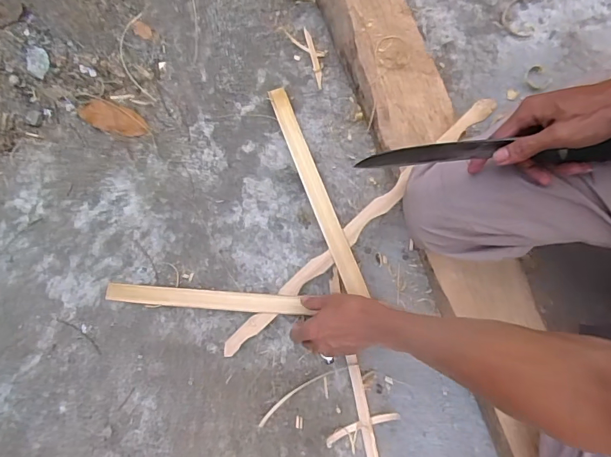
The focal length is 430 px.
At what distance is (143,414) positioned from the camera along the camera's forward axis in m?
0.635

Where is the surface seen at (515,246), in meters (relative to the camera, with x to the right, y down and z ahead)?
(0.253, 0.022, 0.514)

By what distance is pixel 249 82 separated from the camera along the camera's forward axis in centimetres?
72.9

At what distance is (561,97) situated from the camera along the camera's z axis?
1.340ft

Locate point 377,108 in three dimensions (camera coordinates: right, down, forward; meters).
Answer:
(0.110, -0.185, 0.658)

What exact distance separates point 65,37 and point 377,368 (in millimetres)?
760

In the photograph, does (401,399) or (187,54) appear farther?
(187,54)

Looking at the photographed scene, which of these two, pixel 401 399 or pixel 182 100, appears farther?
pixel 182 100

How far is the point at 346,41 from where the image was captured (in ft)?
2.268

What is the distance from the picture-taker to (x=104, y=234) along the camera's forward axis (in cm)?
68.7

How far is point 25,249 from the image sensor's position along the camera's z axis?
26.92 inches

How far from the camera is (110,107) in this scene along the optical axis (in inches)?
28.48

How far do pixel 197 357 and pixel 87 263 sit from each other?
0.757 ft

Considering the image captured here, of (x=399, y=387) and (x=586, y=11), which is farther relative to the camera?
(x=586, y=11)

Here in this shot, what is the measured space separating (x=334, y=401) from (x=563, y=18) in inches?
29.03

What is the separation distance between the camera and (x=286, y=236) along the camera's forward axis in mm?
679

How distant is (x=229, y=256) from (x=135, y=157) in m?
0.236

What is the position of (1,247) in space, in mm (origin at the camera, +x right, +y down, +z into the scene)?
(-485, 30, 684)

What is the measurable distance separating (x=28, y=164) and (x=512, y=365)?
2.487 ft

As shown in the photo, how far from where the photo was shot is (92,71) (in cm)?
72.7

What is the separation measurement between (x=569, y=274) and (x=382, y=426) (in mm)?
359
